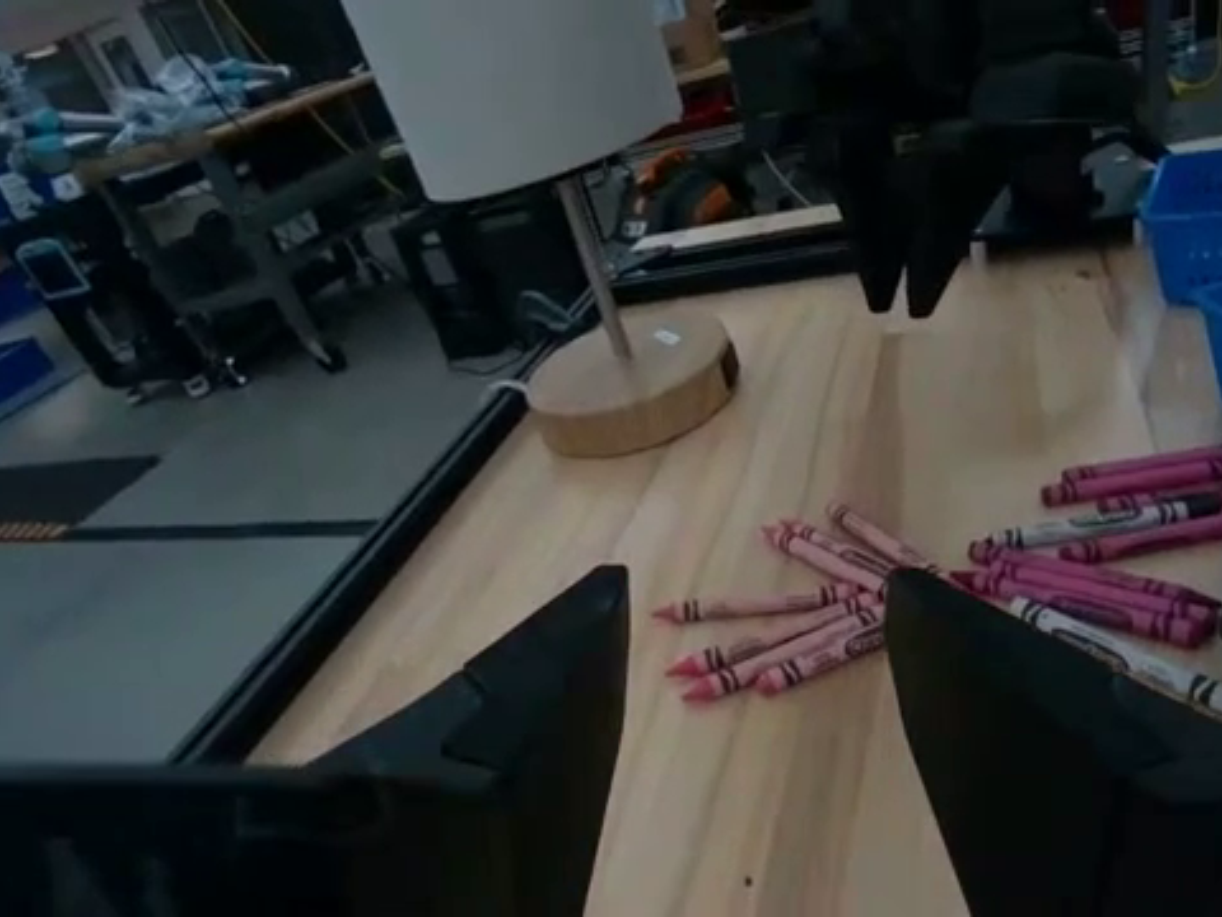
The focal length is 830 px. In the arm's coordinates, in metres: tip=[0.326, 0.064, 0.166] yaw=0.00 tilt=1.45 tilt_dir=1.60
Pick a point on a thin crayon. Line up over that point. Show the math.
Thin crayon: pixel (1190, 533)
Spot straight below the gripper: below the image
Gap right in the image ~ 0.154 m
Gap up in the image ~ 0.186 m
Image right, in the arm's axes = (cos(yaw), sin(yaw)) = (cos(0.00), sin(0.00)) = (1.000, 0.000)
Image up, in the arm's axes = (-sin(yaw), cos(yaw)) = (0.000, 1.000)
Move = gap right * image right + gap up * image up = 0.154 * (1.000, 0.000) + 0.186 * (0.000, 1.000) = (0.154, 0.186) m
Goal = tip + move = (0.326, 0.064) + (0.154, 0.186) = (0.480, 0.250) m
Length of the move = sqrt(0.154**2 + 0.186**2) = 0.241 m
Lined up to begin with (within 0.02 m)? 0.241 >= 0.02, so no
